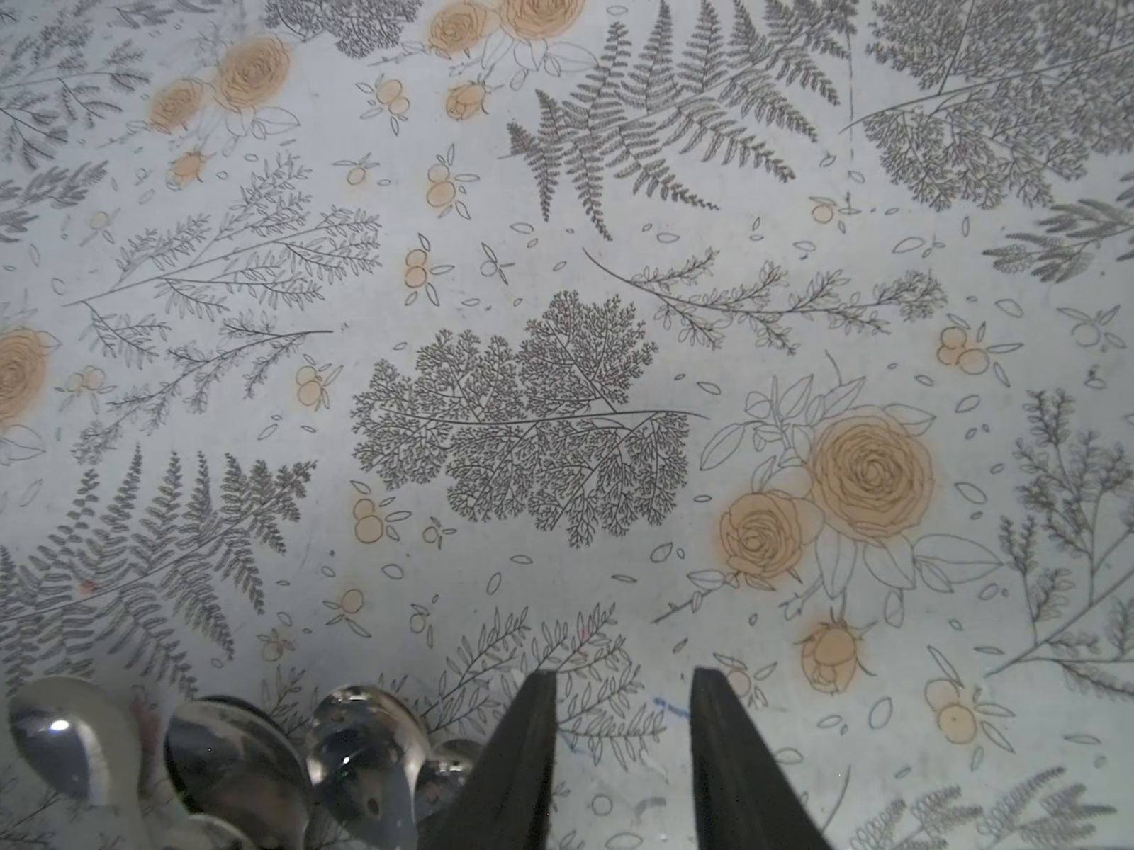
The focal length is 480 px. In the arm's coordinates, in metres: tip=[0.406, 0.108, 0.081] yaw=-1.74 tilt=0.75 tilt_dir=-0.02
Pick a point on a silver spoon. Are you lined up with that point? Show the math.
Silver spoon: pixel (367, 741)
Where the gripper would land, going straight down: (651, 647)
Offset right in the picture: about -0.086 m
Offset up in the picture: about -0.026 m
Picture right, in the arm's axes = (cos(yaw), sin(yaw)) = (cos(-1.74), sin(-1.74)) = (-0.168, -0.986)
Picture up, in the arm's axes = (-sin(yaw), cos(yaw)) = (0.986, -0.168)
Move = offset right * picture right + offset up * picture up = -0.086 * (-0.168, -0.986) + (-0.026) * (0.986, -0.168) = (-0.011, 0.089) m
Goal = tip + move = (0.406, 0.108) + (-0.011, 0.089) = (0.395, 0.197) m
Distance to move = sqrt((-0.011)^2 + 0.089^2) = 0.090 m
Lined up (within 0.02 m)? 0.090 >= 0.02, so no
